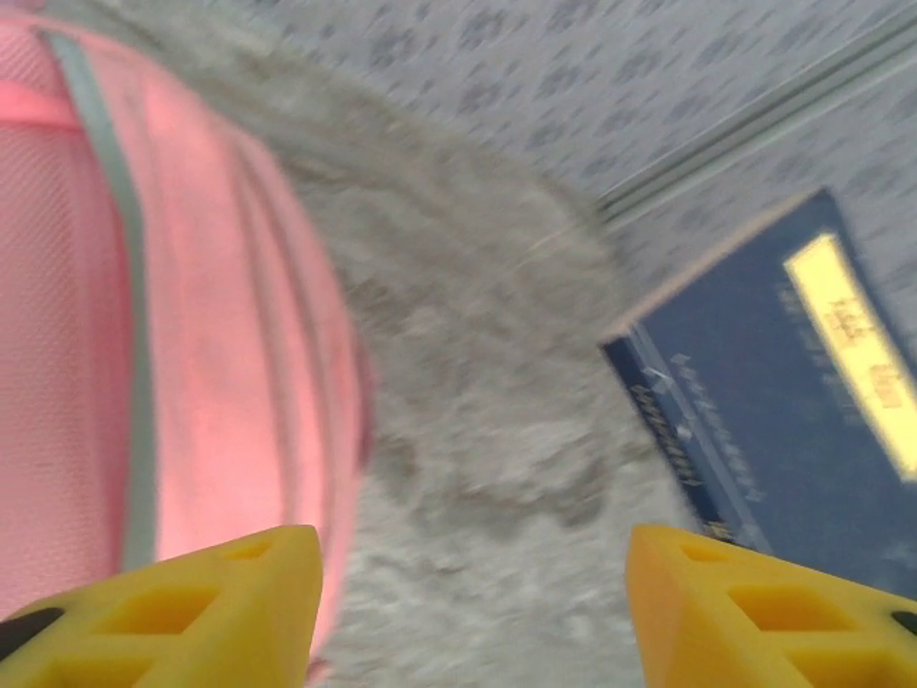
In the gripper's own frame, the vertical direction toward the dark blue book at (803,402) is down.
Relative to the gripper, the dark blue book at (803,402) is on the right.
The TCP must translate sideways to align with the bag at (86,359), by 11.3 centimeters to the left.
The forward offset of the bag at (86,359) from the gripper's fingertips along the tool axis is 7.5 centimeters.
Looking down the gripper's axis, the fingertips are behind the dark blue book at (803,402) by 9.0 centimeters.
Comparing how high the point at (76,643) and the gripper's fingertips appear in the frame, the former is lower.
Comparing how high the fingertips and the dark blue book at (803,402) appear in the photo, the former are lower.
